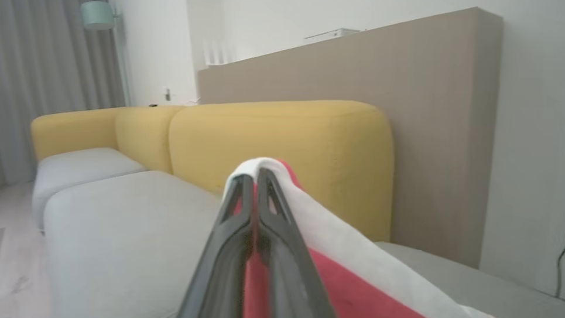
Operator: What's the z-distance of the spot at pixel (78,301) from the camera in cm? Number only.
Robot: 52.6
Operator: What is the distance between the camera and the spot at pixel (17,291) in cm? Number only.
Robot: 103.2
Operator: Which object has the greater depth, the spot at pixel (479,208) or the spot at pixel (131,105)?
Robot: spot at pixel (131,105)
Operator: How far does the camera sit from the spot at pixel (444,259) in cm? Number only.
Robot: 61.9
Operator: Report the depth value at the spot at pixel (27,40). Measure in cm. Number only.
Robot: 250.0
Operator: Find the distance between the spot at pixel (28,50) and the camera. Measure in cm. Number only.
Robot: 251.9
